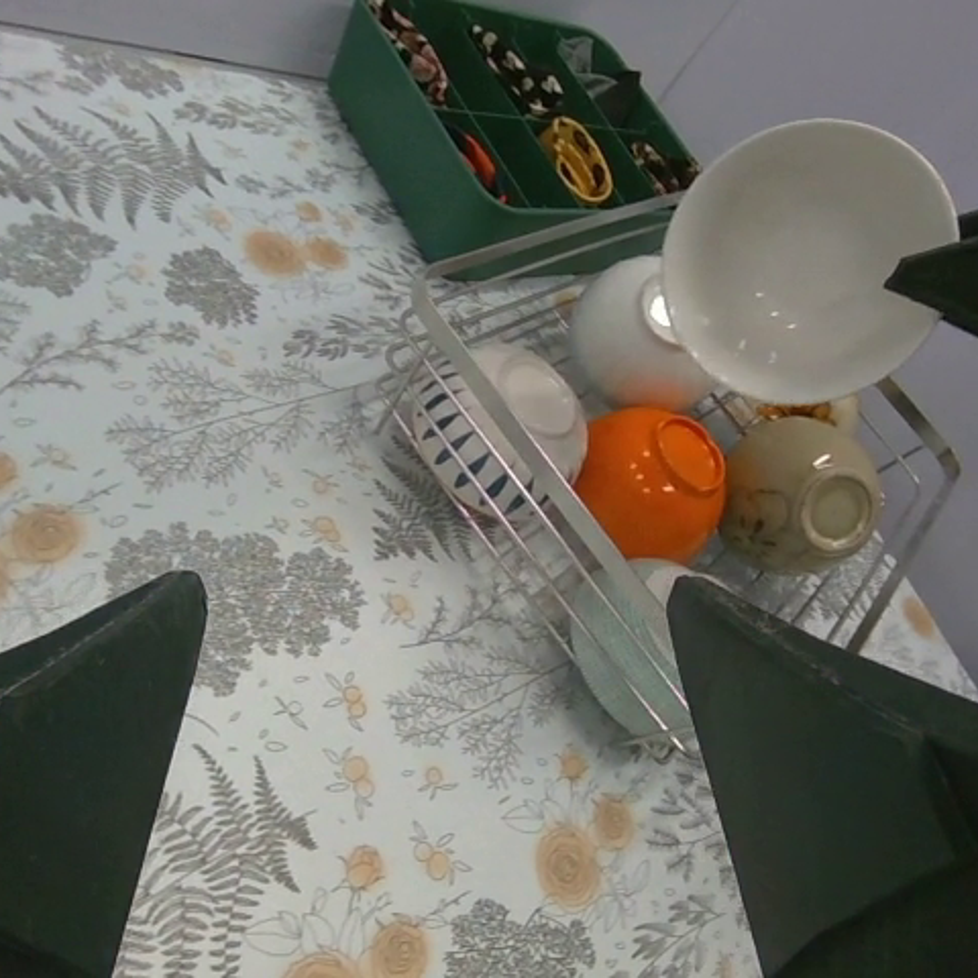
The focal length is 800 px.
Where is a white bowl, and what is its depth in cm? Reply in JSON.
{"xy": [791, 235], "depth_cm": 35.5}
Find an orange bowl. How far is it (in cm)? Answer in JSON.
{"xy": [650, 483], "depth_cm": 48.9}
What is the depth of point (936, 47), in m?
0.68
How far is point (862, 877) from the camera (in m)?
0.08
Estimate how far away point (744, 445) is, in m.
0.54
